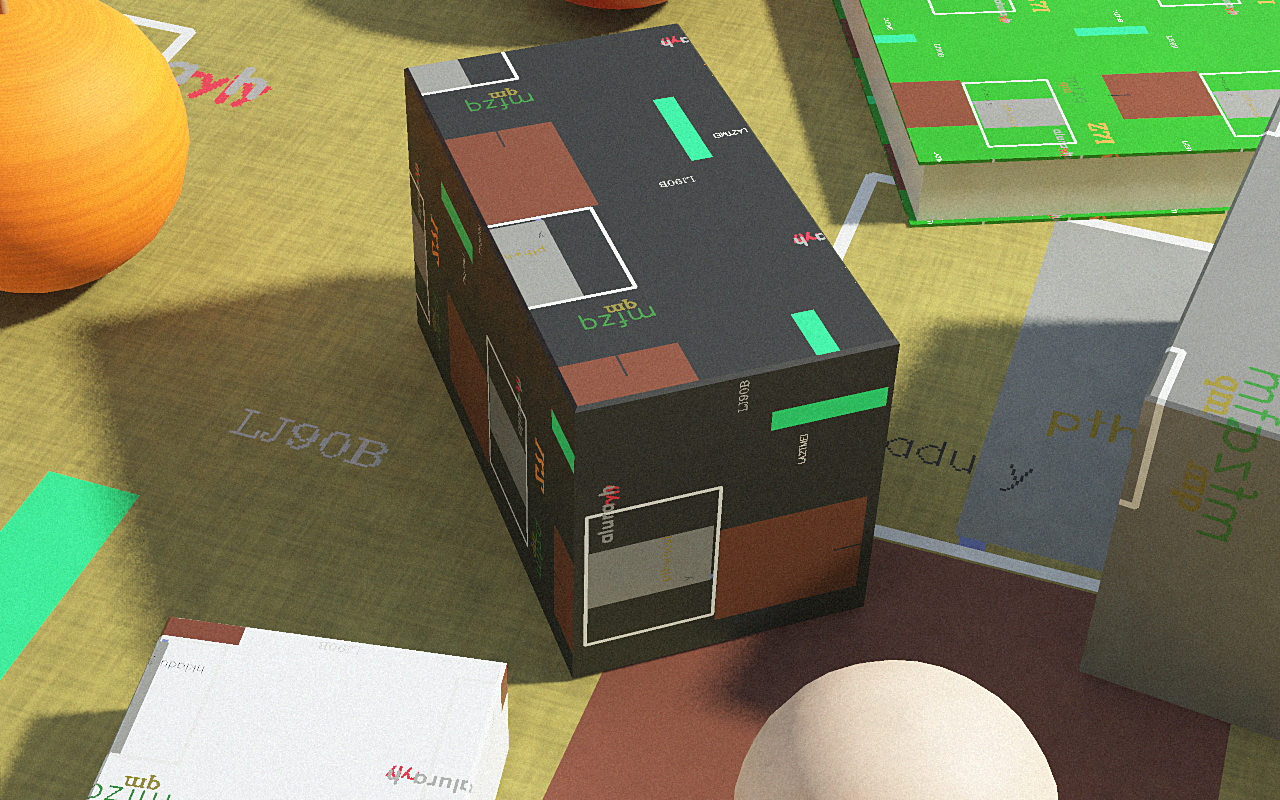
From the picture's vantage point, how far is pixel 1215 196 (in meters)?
0.556

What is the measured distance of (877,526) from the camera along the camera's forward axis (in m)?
0.466

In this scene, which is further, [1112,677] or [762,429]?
[1112,677]

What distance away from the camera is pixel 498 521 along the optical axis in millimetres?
465

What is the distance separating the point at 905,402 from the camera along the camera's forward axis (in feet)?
1.634

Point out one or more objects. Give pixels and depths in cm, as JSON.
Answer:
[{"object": "box", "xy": [645, 345], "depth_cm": 39.7}]

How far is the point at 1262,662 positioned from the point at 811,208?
0.626ft

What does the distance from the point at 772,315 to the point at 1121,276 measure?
0.164 meters

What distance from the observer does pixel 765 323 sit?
0.402 m

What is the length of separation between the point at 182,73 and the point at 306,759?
275 mm

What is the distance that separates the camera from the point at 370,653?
0.400m

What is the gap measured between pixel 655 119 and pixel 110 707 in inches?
6.50

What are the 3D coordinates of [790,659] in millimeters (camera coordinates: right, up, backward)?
(31, -53, -436)

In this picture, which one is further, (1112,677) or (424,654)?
(1112,677)

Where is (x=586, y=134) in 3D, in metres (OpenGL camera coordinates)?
(-0.011, 0.056, -0.449)

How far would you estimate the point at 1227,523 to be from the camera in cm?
39.6

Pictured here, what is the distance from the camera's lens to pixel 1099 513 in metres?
0.471

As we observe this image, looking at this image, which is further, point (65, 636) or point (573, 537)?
point (65, 636)
